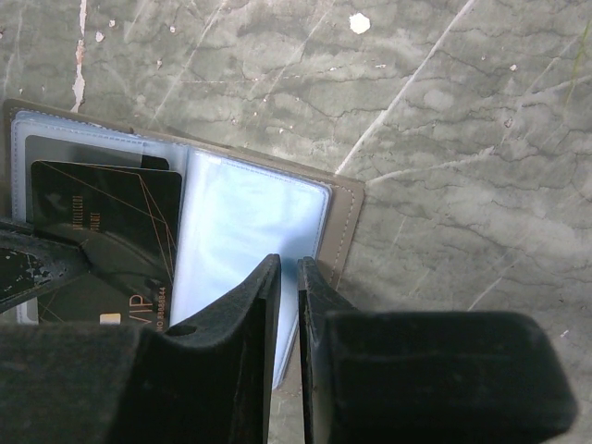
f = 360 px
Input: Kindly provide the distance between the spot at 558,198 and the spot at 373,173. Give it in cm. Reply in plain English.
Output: 6.6 centimeters or so.
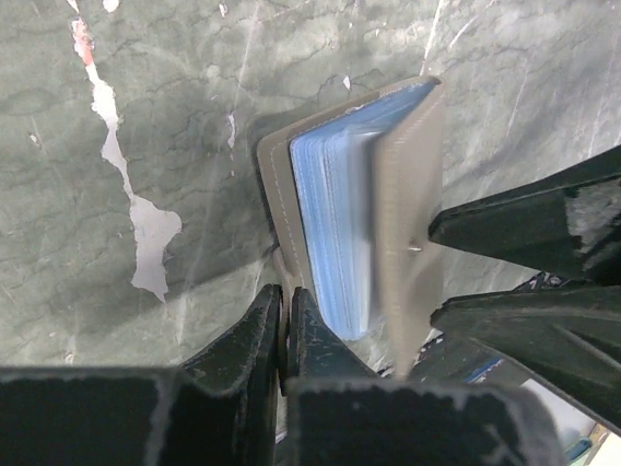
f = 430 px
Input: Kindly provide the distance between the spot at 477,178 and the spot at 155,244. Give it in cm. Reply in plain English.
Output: 16.7 centimeters or so.
